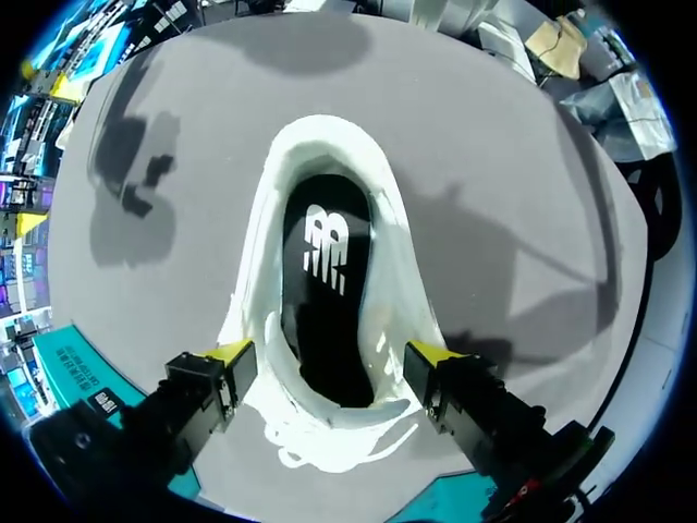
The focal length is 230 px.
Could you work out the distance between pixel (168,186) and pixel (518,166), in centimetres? 38.7 centimetres
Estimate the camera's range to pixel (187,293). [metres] 0.201 metres
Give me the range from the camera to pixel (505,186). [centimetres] 18.3 centimetres
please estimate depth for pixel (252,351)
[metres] 0.097 metres
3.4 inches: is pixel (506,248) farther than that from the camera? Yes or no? yes
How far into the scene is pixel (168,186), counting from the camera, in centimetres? 19.4 centimetres
